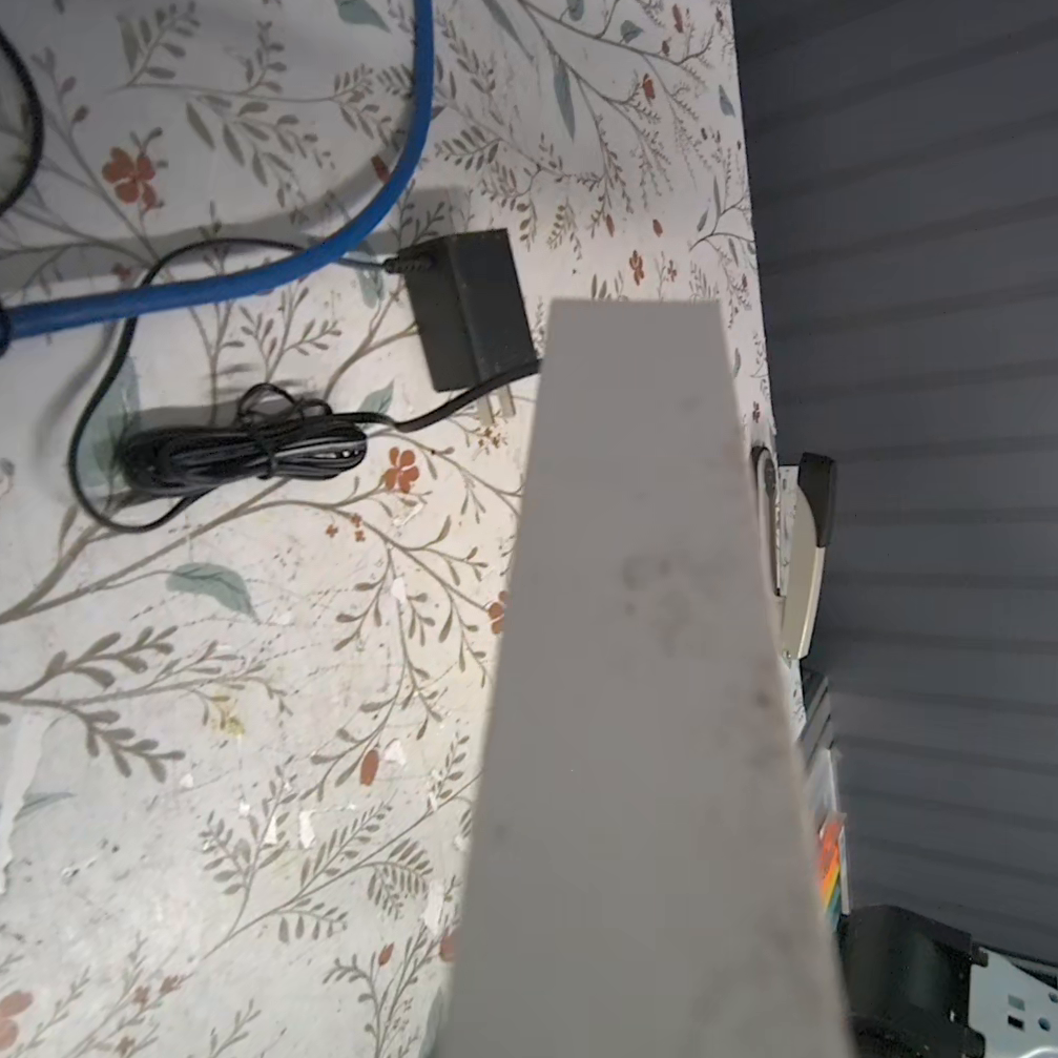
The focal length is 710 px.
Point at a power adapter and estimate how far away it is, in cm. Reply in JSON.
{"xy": [457, 272], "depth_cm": 24.5}
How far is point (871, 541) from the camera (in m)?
0.67
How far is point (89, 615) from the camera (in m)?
0.17
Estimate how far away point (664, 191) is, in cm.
43.3
